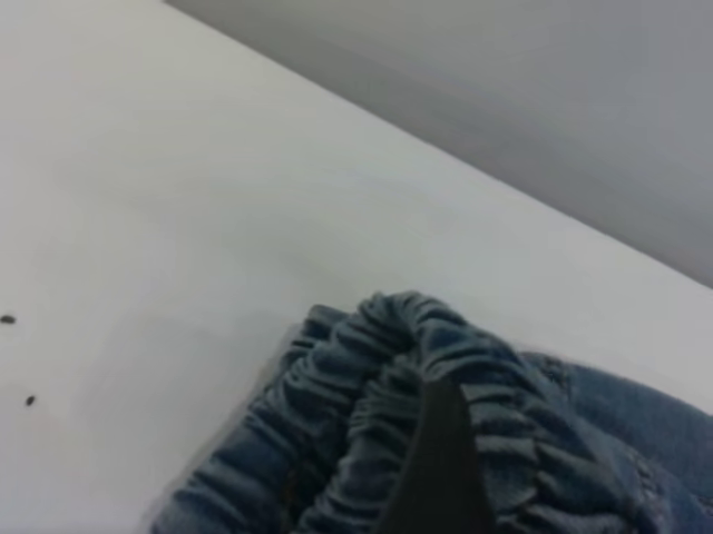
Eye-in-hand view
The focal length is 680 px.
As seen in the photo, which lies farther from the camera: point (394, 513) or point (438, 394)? point (438, 394)
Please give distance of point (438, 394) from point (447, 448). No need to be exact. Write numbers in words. two centimetres
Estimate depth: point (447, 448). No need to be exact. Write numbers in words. ten centimetres
